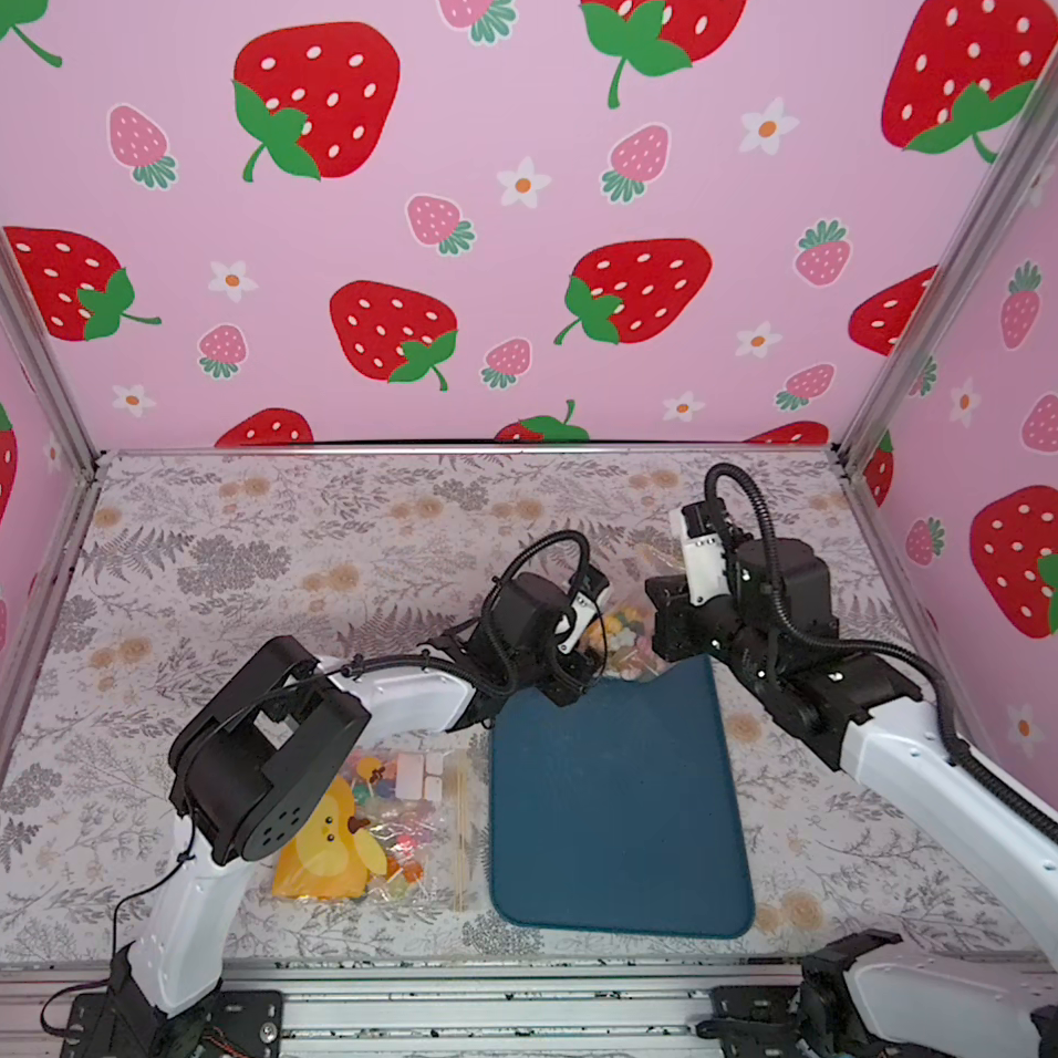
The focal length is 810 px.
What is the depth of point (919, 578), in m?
1.140
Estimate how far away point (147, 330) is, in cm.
111.5
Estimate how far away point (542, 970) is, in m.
0.818
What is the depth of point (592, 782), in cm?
90.5
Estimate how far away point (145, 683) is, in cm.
99.6
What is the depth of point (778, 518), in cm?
117.1
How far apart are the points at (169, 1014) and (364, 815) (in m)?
0.289
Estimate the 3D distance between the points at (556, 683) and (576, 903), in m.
0.221
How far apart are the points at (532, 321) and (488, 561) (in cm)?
33.9
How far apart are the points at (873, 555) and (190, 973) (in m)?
1.006
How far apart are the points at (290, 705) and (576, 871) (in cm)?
42.8
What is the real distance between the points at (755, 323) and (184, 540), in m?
0.851
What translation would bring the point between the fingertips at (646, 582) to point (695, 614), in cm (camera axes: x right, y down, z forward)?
1.5, 2.3, -10.7
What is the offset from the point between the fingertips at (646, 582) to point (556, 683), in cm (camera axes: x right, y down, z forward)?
-9.0, 11.0, 2.8
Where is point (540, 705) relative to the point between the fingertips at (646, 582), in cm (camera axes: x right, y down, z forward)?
-10.5, 13.6, 3.9
